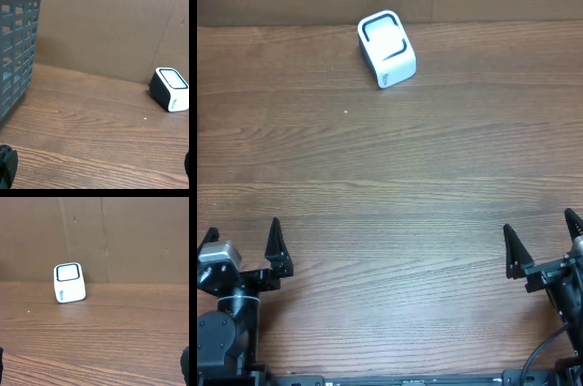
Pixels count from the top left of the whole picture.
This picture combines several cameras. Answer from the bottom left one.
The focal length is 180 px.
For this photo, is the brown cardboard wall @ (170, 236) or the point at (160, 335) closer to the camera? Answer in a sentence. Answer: Checking the brown cardboard wall @ (170, 236) against the point at (160, 335), the one with less depth is the point at (160, 335).
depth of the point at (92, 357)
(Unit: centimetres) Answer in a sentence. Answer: Measured from the camera, the point at (92, 357) is 34.0 cm away.
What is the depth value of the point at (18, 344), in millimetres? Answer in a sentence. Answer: Along the camera's viewing axis, the point at (18, 344) is 399 mm out.
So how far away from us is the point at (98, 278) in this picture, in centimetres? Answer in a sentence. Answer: The point at (98, 278) has a depth from the camera of 67.0 cm.
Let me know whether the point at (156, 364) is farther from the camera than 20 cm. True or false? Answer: true
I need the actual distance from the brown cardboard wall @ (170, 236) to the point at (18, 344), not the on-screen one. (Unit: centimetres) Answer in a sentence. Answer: The distance separating the brown cardboard wall @ (170, 236) and the point at (18, 344) is roughly 50.6 cm.
